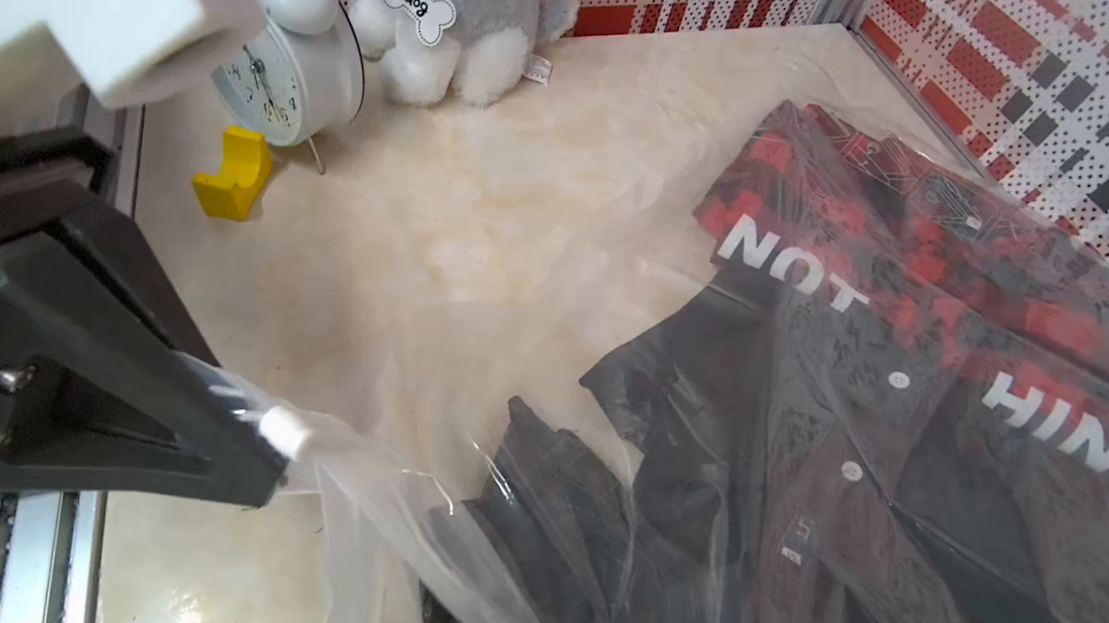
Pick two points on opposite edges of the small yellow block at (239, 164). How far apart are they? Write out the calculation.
True size ≈ 6.9 cm
Opposite edges: (209, 216), (258, 133)
Size in pixels = sqrt((258 - 209)^2 + (216 - 133)^2) = 96 px
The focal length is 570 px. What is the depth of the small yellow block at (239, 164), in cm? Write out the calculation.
Distance from the camera = focal length * true size / size in pixels = 570 * 6.9 / 96 = 41.0 cm
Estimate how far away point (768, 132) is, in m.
0.524
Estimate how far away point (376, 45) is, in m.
0.479
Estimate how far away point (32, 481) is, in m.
0.146
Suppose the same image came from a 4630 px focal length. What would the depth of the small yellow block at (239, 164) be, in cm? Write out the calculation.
Distance from the camera = focal length * true size / size in pixels = 4630 * 6.9 / 96 = 332.8 cm
